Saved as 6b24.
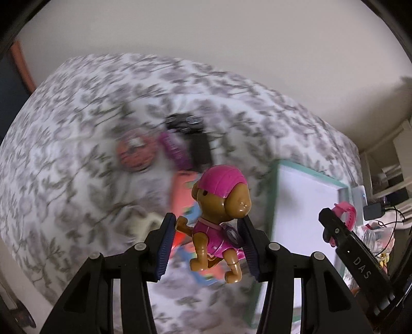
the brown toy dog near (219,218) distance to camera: 10 cm
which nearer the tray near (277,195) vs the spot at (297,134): The tray near (277,195)
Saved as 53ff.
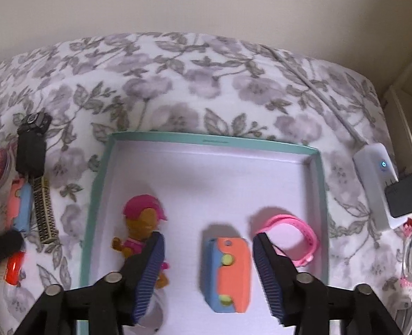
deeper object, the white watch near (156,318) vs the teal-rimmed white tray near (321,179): The teal-rimmed white tray
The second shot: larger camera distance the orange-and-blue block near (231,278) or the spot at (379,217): The spot at (379,217)
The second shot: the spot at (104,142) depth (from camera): 25 cm
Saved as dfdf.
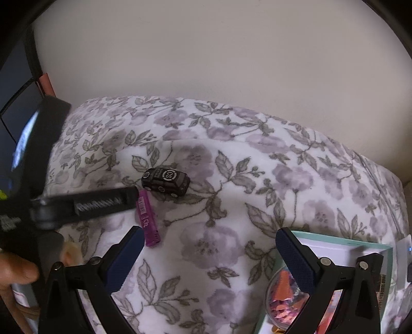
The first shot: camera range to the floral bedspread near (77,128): 25 cm
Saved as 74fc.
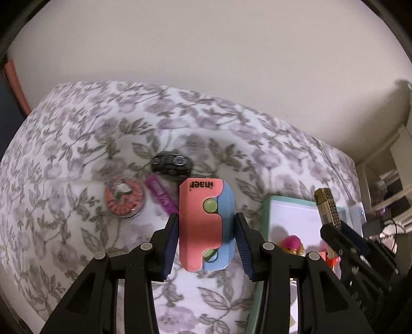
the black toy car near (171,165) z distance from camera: 25 cm
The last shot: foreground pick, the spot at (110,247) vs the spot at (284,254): The spot at (284,254)
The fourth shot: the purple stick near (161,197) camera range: 24 cm
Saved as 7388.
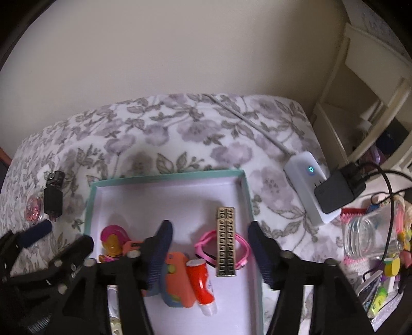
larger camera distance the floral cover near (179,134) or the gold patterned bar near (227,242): The floral cover
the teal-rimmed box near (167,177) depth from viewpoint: 21 cm
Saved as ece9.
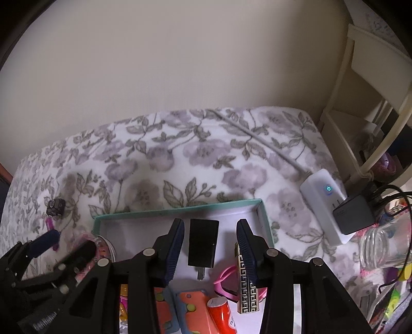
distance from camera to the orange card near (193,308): 13 cm
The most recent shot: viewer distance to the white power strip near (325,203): 17 cm
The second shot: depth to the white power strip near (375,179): 21 cm
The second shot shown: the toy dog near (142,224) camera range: 17 cm
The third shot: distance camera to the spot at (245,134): 28 cm
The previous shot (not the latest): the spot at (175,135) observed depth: 27 cm
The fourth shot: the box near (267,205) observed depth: 25 cm
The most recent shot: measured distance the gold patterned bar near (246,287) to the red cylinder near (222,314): 4 cm
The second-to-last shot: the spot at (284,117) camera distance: 30 cm
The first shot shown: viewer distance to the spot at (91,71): 31 cm
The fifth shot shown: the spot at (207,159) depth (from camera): 25 cm
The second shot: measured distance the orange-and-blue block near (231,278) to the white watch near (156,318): 8 cm
